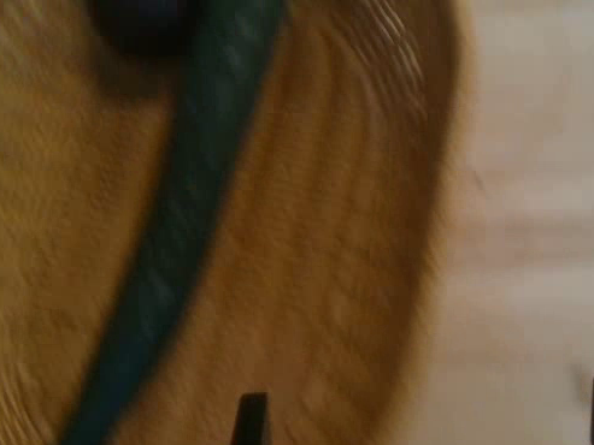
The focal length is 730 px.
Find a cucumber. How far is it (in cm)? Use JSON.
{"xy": [190, 226], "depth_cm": 35.4}
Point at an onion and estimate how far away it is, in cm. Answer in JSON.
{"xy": [136, 17], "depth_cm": 36.7}
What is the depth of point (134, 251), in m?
0.386
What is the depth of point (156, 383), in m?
0.369
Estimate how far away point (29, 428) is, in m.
0.371
